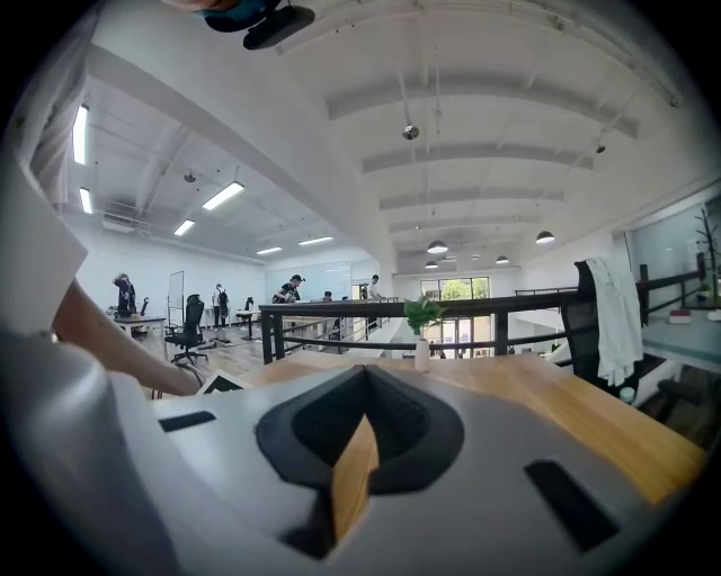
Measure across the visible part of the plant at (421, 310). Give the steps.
Real size ≈ 11.9 cm
Edge pixels: (407, 320), (435, 302)
Apparent size = √((435 - 407)² + (320 - 302)²) = 33 px
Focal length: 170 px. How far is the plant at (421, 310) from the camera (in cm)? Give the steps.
Distance from the camera = focal length × real size / apparent size = 170 × 11.9 / 33 = 61.3 cm
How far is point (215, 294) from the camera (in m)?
4.442
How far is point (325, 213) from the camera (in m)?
2.099
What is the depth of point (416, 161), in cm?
290.0
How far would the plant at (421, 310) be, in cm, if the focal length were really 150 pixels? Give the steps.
Distance from the camera = focal length × real size / apparent size = 150 × 11.9 / 33 = 54.1 cm
